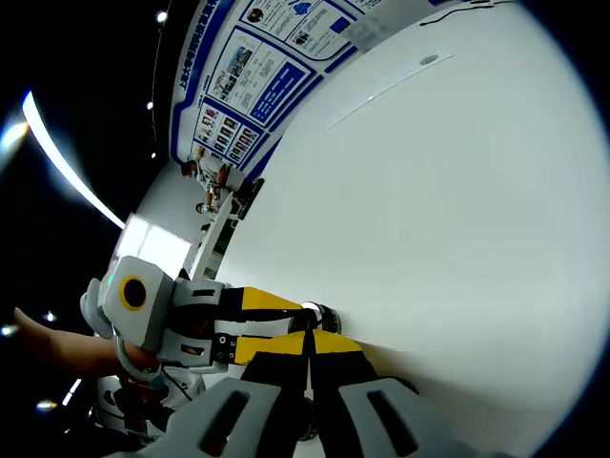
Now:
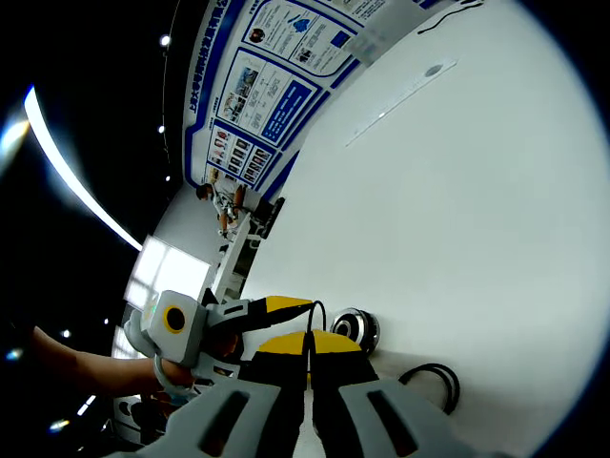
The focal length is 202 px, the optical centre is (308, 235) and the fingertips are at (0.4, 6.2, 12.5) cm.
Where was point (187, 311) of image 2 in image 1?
[149, 284]
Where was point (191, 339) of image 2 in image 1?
[153, 318]
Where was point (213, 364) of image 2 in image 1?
[181, 342]
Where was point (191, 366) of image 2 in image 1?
[155, 350]
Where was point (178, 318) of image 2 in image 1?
[138, 292]
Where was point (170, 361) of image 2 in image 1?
[131, 343]
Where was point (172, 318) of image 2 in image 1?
[130, 291]
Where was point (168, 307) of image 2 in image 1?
[126, 278]
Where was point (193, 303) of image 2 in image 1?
[158, 274]
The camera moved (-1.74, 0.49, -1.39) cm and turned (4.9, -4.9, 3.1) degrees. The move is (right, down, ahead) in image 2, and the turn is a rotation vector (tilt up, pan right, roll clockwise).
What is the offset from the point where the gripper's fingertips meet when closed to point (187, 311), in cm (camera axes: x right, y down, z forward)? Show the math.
In image 1: (149, 284)
Lens distortion: too large to triangulate
Depth by eye: about 16.4 cm
Right of the camera: about -12.1 cm
Down from the camera: about 7.5 cm
From the fingertips = (right, down, depth) - fingertips = (-12.1, 7.5, 16.4) - (0.4, 6.2, 12.5) = (-12.5, 1.3, 3.9) cm
Is that point where the fingertips would close? no
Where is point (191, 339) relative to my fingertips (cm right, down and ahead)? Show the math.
In image 1: (153, 318)
Lens distortion: too large to triangulate
Depth by eye: about 15.3 cm
Right of the camera: about -11.4 cm
Down from the camera: about 10.0 cm
From the fingertips = (right, down, depth) - fingertips = (-11.4, 10.0, 15.3) - (0.4, 6.2, 12.5) = (-11.8, 3.8, 2.8) cm
Is that point where the fingertips would close? no
